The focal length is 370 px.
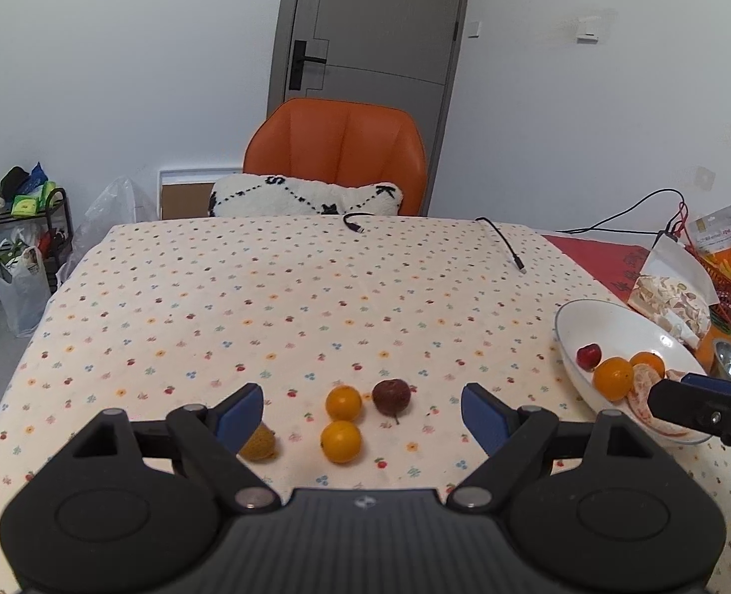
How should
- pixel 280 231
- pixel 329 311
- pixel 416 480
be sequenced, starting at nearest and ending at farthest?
pixel 416 480
pixel 329 311
pixel 280 231

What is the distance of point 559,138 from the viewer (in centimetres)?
106.1

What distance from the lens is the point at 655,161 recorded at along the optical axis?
0.73 metres

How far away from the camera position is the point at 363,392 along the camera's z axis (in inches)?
10.21

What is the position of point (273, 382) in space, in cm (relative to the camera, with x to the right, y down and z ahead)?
(-6.5, 6.1, 25.4)

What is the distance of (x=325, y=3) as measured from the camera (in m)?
1.24

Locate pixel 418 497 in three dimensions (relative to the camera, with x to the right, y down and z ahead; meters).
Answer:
(0.010, 0.036, 0.060)

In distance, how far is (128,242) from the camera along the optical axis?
15.83 inches

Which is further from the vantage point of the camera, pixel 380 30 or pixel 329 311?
pixel 380 30

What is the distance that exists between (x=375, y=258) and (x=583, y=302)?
24.5 cm

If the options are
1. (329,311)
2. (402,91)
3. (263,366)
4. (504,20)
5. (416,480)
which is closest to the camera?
(416,480)

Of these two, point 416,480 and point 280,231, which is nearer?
point 416,480

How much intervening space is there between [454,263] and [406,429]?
281mm

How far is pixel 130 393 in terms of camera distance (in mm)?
217

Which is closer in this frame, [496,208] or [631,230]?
[631,230]

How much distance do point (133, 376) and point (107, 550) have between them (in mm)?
232

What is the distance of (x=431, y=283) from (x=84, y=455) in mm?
380

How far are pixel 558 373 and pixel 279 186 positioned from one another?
2.440ft

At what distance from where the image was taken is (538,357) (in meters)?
0.32

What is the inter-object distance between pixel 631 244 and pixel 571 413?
855mm

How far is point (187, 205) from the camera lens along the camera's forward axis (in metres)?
1.46

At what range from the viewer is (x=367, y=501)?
5.9 cm

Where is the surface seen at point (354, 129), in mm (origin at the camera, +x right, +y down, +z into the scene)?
(-31, -447, 924)
